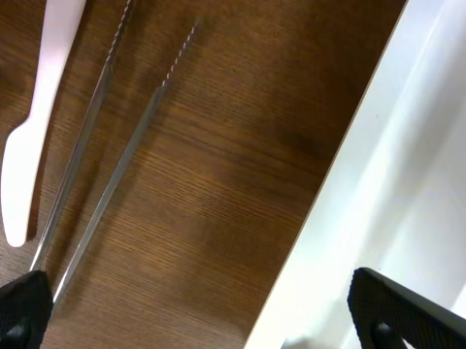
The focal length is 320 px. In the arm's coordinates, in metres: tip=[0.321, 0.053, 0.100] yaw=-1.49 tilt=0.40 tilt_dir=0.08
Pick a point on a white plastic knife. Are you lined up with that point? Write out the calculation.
White plastic knife: pixel (34, 126)
Going straight down, the gripper lands at: (200, 218)
Gap right in the image ~ -0.104 m
Gap up in the image ~ 0.057 m
Image right, in the arm's axes = (cos(yaw), sin(yaw)) = (cos(-1.49), sin(-1.49)) = (0.081, -0.997)
Image up, in the arm's axes = (-sin(yaw), cos(yaw)) = (0.997, 0.081)
Move = gap right * image right + gap up * image up = -0.104 * (0.081, -0.997) + 0.057 * (0.997, 0.081) = (0.048, 0.108) m
Target = tip + move = (0.321, 0.053) + (0.048, 0.108) = (0.369, 0.161) m
Distance to move = sqrt(0.048**2 + 0.108**2) = 0.118 m
Lined up (within 0.02 m)? 0.118 >= 0.02, so no
